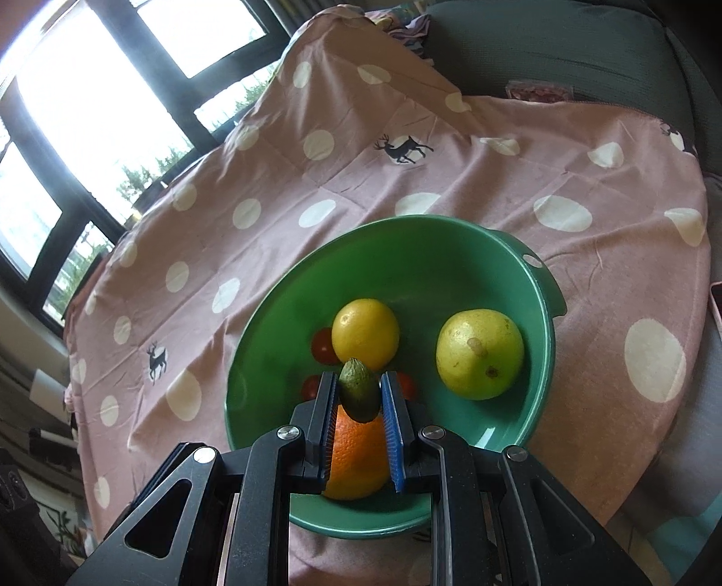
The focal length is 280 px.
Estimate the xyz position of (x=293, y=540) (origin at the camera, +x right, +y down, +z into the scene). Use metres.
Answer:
(-0.043, 0.153, 0.132)

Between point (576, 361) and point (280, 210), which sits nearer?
point (576, 361)

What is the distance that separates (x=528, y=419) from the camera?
0.278 ft

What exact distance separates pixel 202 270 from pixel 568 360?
1.898ft

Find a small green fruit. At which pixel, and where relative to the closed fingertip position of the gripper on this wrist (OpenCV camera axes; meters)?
[358,395], offset (-0.001, 0.000, -0.015)

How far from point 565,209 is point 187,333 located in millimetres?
576

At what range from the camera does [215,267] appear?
0.48m

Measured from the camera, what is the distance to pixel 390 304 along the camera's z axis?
23.6cm

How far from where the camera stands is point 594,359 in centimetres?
14.1

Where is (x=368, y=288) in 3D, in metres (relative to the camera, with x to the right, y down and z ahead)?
(0.009, -0.017, 0.239)

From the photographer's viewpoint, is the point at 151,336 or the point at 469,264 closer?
the point at 469,264

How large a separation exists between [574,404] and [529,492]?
12.9 centimetres

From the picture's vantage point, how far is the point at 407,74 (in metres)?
0.41

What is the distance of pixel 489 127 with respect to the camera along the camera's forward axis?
1.276ft

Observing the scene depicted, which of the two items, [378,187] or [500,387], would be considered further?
[378,187]

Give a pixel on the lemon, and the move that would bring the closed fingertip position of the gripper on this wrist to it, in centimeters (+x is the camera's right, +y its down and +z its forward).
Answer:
(365, 333), offset (0.3, -1.9, 6.2)

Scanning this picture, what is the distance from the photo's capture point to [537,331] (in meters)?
0.12

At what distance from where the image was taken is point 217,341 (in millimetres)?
307

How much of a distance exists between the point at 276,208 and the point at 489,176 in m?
0.38
